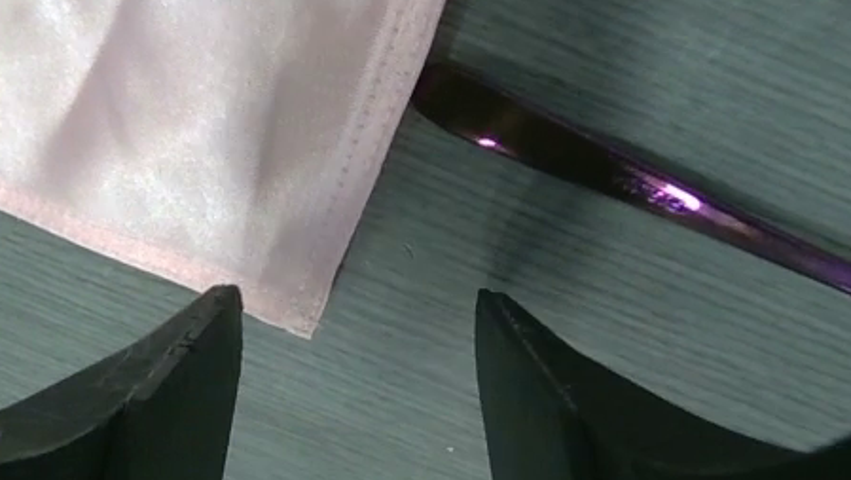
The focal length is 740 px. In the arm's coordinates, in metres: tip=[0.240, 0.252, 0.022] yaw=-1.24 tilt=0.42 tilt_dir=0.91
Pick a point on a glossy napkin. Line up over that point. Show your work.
Glossy napkin: pixel (124, 4)
Spot straight below the gripper: (368, 275)
Offset right in the picture ≈ -0.046 m
Offset up in the picture ≈ 0.056 m
Picture right, in the arm's axes = (cos(yaw), sin(yaw)) = (cos(-1.24), sin(-1.24)) = (0.325, -0.946)
Picture up, in the arm's axes = (-sin(yaw), cos(yaw)) = (0.946, 0.325)
Move = offset right * picture right + offset up * picture up = -0.046 * (0.325, -0.946) + 0.056 * (0.946, 0.325) = (0.038, 0.062) m
Goal = tip + move = (0.240, 0.252) + (0.038, 0.062) = (0.278, 0.314) m
Length of the move = sqrt(0.038^2 + 0.062^2) = 0.073 m
Already lined up (within 0.02 m)? 0.073 >= 0.02, so no
